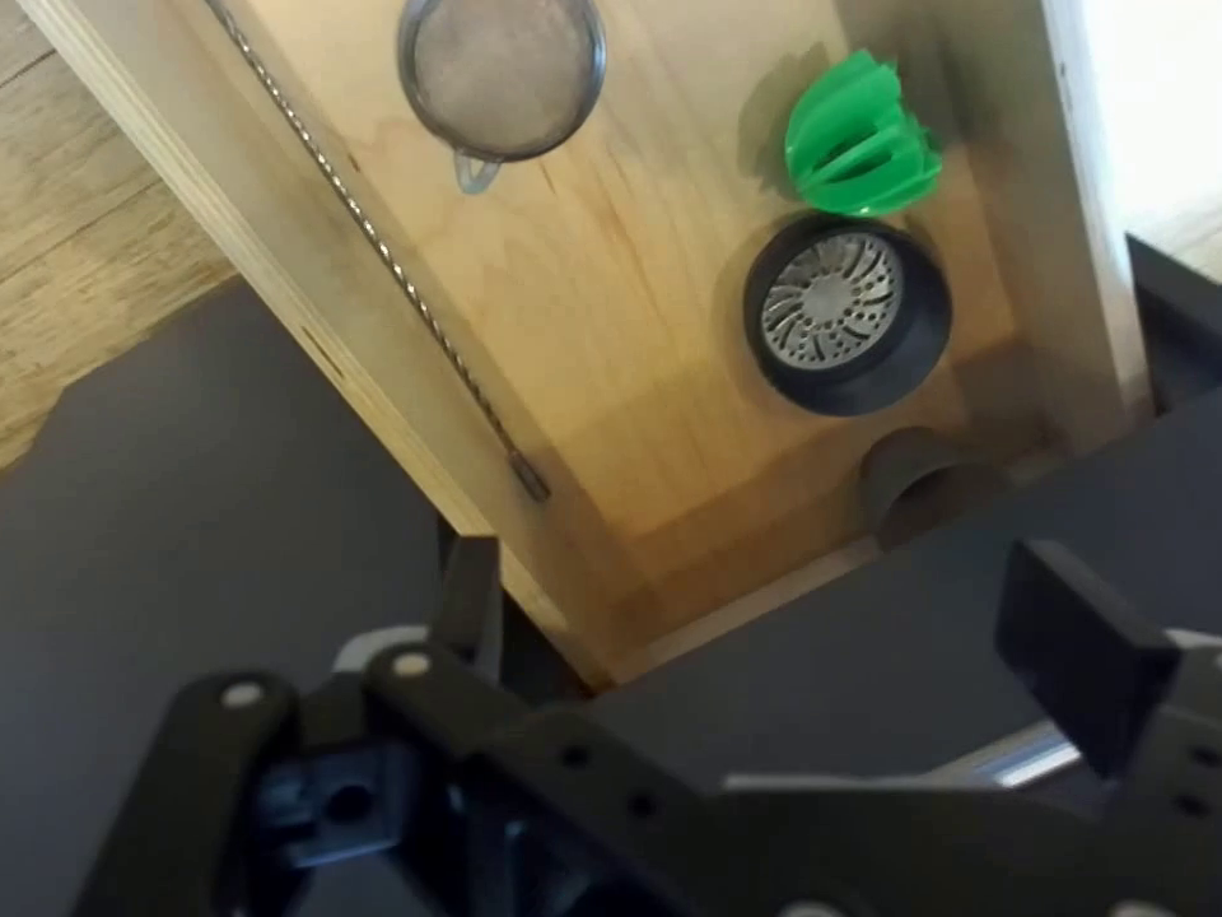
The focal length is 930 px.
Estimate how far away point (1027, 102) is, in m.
0.329
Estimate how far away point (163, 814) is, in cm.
8.9
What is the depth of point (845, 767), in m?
0.311
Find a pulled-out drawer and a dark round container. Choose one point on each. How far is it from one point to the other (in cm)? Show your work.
Pulled-out drawer: pixel (616, 333), depth ≈ 42.5 cm
Dark round container: pixel (918, 340), depth ≈ 42.4 cm
Difference in the image plane ≈ 13.7 cm
Depth difference = 42.5 - 42.4 = 0.1 cm
Straight-line distance = sqrt(difference in the image plane^2 + depth difference^2) = sqrt(13.7^2 + 0.1^2) = 13.7 cm
